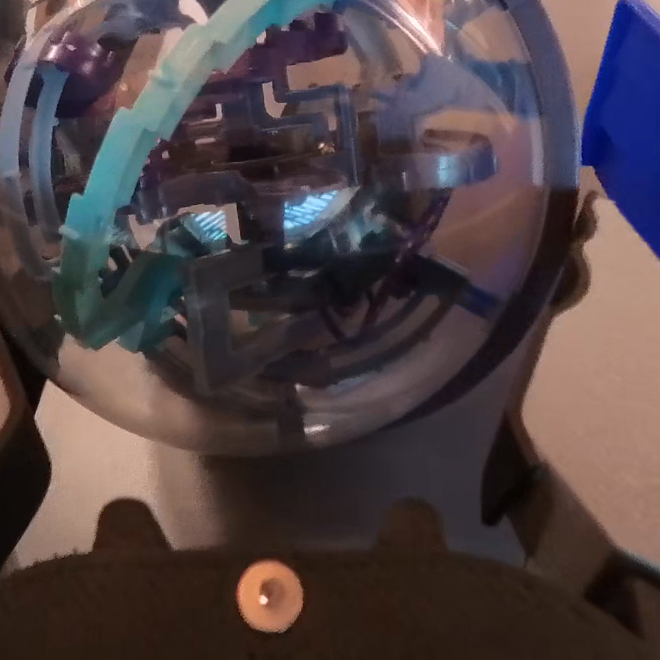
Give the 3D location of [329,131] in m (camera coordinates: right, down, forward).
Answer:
(0.000, -0.041, 0.106)

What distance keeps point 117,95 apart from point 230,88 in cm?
2.3

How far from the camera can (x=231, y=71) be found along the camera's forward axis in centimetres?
10.0

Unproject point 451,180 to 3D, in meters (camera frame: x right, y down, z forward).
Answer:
(0.025, -0.032, 0.113)

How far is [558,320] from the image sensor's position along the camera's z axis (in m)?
0.094

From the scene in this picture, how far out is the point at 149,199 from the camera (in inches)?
4.07

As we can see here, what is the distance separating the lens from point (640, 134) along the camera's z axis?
173mm

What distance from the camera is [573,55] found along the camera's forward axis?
0.323 m

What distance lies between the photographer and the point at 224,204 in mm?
106

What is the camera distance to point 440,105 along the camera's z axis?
0.110 metres

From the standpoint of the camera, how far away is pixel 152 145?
0.099 meters

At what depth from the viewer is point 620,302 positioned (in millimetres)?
96

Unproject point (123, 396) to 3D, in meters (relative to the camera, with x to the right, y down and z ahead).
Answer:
(-0.046, 0.013, 0.123)

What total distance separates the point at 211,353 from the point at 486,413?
11.3 centimetres
